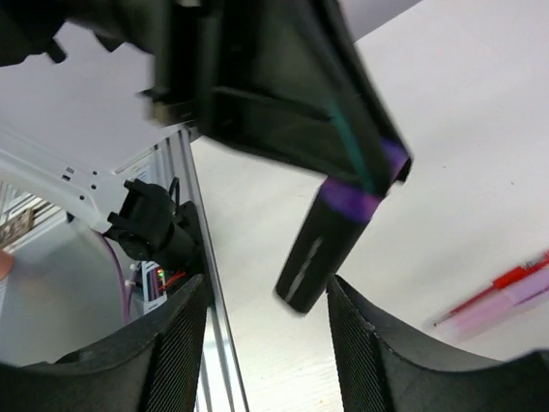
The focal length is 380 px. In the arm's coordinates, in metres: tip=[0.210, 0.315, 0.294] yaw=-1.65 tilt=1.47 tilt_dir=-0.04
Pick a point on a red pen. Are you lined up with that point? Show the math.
Red pen: at (542, 260)
Where the gripper would land if lowered vertically: (388, 404)
Gap right in the picture ≈ 0.170 m
Gap up in the picture ≈ 0.113 m
Picture right, in the arm's axes = (cos(yaw), sin(yaw)) = (cos(-1.65), sin(-1.65)) = (-0.079, -0.997)
Picture up, in the arm's axes = (-sin(yaw), cos(yaw)) = (0.997, -0.079)
Move = gap right × picture right + gap up × picture up = 0.170 × (-0.079, -0.997) + 0.113 × (0.997, -0.079) = (0.099, -0.178) m
Target = tip + move = (0.210, 0.315) + (0.099, -0.178) = (0.309, 0.137) m
Length of the move = √(0.099² + (-0.178)²) = 0.204 m
Lined up (within 0.02 m)? 0.204 ≥ 0.02, so no
